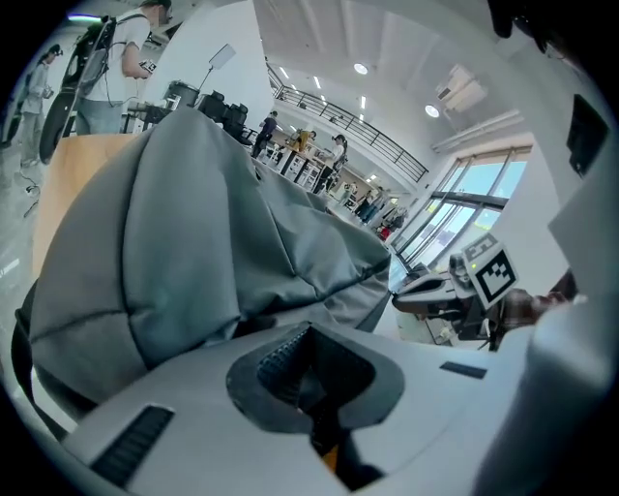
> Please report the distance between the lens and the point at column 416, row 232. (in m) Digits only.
3.98
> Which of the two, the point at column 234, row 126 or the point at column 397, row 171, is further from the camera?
point at column 397, row 171
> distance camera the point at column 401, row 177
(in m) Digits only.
4.95
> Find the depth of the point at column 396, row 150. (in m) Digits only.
4.67
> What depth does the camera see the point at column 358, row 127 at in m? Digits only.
4.64
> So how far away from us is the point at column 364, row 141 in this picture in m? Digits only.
4.80
